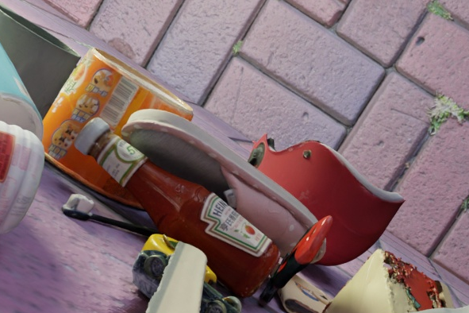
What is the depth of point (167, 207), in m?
0.622
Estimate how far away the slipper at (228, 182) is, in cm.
72.9
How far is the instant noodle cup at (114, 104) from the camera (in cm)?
75.1
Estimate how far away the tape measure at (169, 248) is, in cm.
60.1
